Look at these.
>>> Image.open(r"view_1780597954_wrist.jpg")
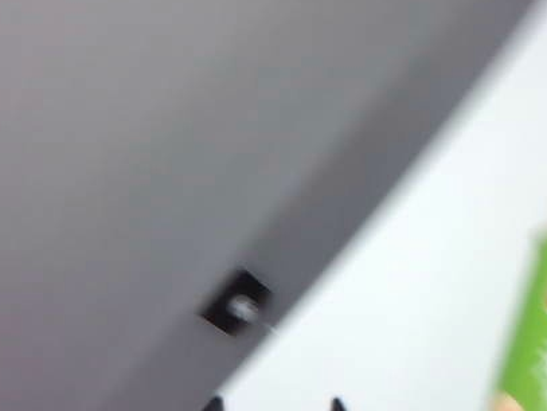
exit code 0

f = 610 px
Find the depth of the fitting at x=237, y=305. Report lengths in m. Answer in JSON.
{"result_m": 0.900}

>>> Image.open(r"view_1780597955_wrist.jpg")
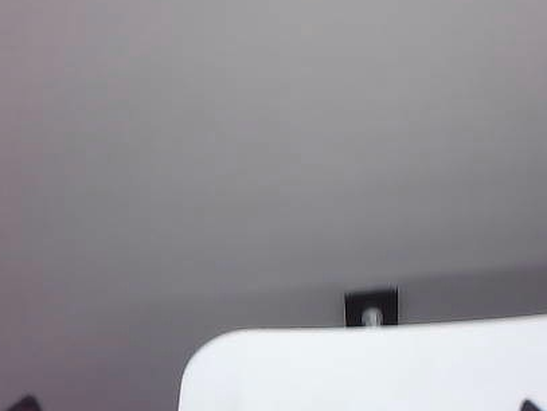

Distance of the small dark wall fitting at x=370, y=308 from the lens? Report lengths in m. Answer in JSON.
{"result_m": 0.983}

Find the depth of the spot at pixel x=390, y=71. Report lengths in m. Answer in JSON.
{"result_m": 0.761}

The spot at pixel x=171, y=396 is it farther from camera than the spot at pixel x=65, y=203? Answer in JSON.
{"result": true}

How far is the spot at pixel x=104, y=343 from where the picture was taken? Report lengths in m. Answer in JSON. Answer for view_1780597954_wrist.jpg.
{"result_m": 0.798}

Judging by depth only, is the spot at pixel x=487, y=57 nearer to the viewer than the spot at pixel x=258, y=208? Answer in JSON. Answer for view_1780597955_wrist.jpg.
{"result": true}

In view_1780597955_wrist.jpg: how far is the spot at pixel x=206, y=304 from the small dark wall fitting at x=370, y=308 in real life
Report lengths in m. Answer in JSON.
{"result_m": 0.260}

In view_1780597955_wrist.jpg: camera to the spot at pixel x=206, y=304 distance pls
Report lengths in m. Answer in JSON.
{"result_m": 0.972}

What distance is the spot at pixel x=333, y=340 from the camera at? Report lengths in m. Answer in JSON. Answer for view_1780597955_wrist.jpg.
{"result_m": 0.528}

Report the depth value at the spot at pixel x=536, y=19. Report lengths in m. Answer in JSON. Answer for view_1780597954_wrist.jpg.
{"result_m": 0.513}

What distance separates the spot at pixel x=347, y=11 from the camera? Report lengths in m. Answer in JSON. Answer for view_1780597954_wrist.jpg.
{"result_m": 0.795}

